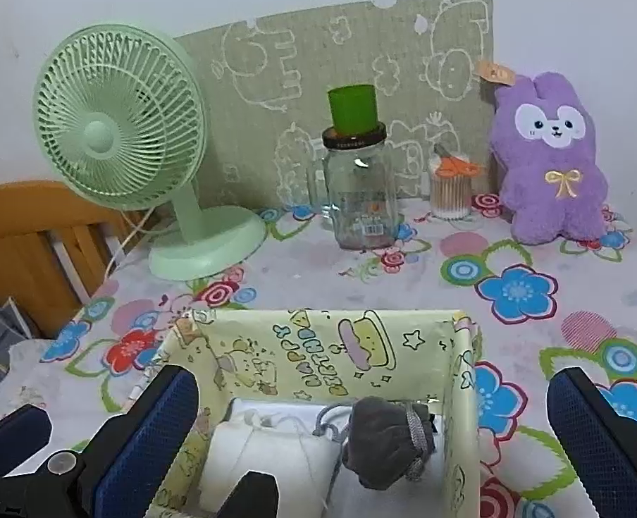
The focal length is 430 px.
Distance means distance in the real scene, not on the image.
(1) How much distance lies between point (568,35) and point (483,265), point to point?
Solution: 0.340 metres or so.
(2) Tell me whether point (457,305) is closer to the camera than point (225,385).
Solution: No
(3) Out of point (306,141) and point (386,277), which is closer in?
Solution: Point (386,277).
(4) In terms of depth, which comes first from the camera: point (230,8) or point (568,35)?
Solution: Point (568,35) is closer to the camera.
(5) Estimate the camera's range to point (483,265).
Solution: About 0.448 metres.
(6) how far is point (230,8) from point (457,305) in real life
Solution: roughly 0.484 metres
